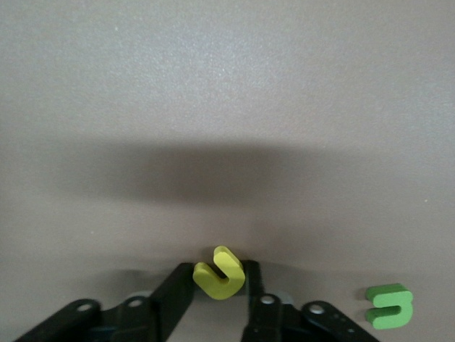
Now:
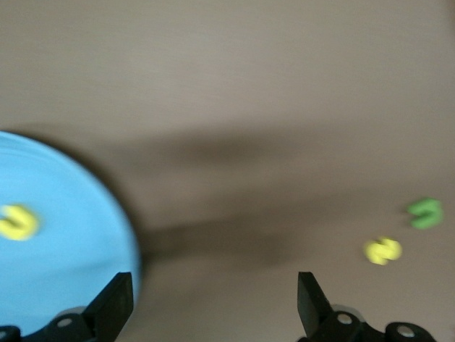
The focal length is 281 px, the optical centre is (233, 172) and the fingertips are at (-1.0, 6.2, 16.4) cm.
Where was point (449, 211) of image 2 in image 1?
[419, 313]
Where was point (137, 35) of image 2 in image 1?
out of view
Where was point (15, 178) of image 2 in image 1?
out of view
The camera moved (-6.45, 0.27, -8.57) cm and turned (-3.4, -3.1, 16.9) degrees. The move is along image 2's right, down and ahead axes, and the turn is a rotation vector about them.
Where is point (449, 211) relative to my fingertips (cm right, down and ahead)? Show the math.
Match in image 1: (419, 313)
Lens distortion: small
With the camera's turn undone = (419, 313) rotated by (3.4, 3.1, -16.9) degrees = (469, 236)
Disparity in y = 236 - 211 = 25 px
Pixels from centre = 236 - 172 = 64 px
Depth = (focal length * move down - pixels from centre * move ahead) / disparity = (281 * 0.27 - 64 * (-8.57)) / 25 = (75.87 - (-548.48)) / 25 = 624.35 / 25 = 25.0 cm
Right of the camera ≈ 19.4 cm
Down from the camera ≈ 3.6 cm
From the fingertips = (right, down, depth) - fingertips = (19.4, 3.6, 25.0) - (-1.0, 6.2, 16.4) = (20.4, -2.6, 8.6) cm
Would closing now pinch that exact spot? no
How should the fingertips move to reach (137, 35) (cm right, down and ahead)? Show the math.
Match in image 1: out of view, so can't triangulate
Depth ≈ 19.5 cm
Right of the camera ≈ -6.8 cm
Down from the camera ≈ -9.6 cm
From the fingertips = (right, down, depth) - fingertips = (-6.8, -9.6, 19.5) - (-1.0, 6.2, 16.4) = (-5.8, -15.8, 3.1) cm
Would closing now pinch that exact spot? no
